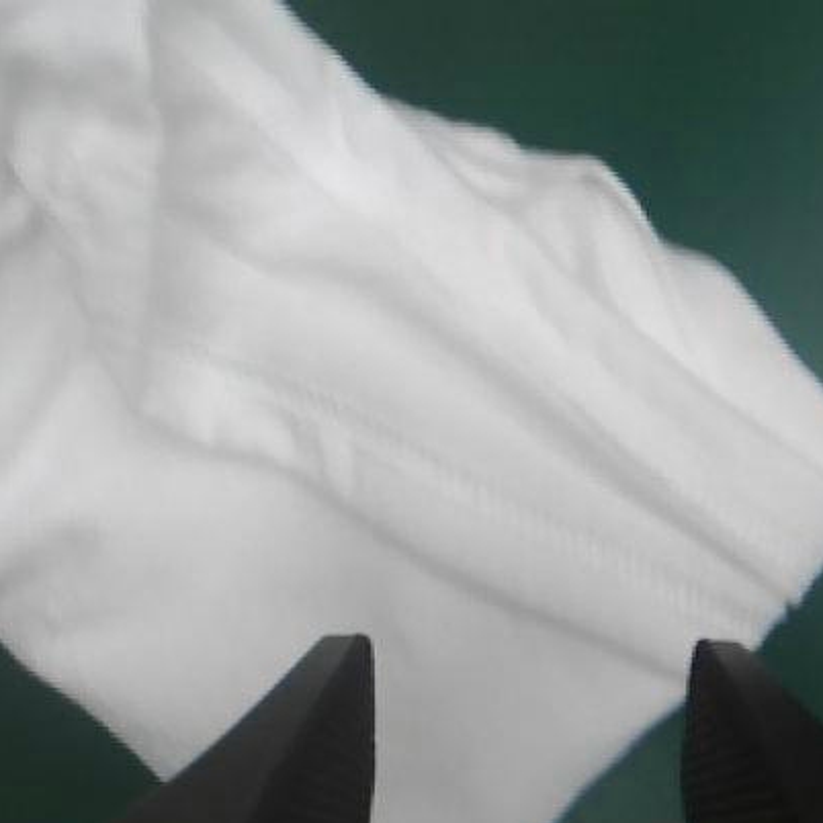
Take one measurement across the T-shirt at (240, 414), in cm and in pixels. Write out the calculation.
Actual size ≈ 15.8 cm
Edges: (25, 665), (486, 130)
Apparent size = √((486 - 25)² + (665 - 130)²) = 706 px
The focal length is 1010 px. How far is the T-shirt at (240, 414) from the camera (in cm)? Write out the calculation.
Depth = focal length × actual size / apparent size = 1010 × 15.8 / 706 = 22.6 cm
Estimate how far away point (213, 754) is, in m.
0.090
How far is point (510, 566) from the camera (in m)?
0.208
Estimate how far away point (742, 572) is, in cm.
19.8
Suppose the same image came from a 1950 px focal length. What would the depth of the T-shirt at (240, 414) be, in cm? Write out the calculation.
Depth = focal length × actual size / apparent size = 1950 × 15.8 / 706 = 43.6 cm
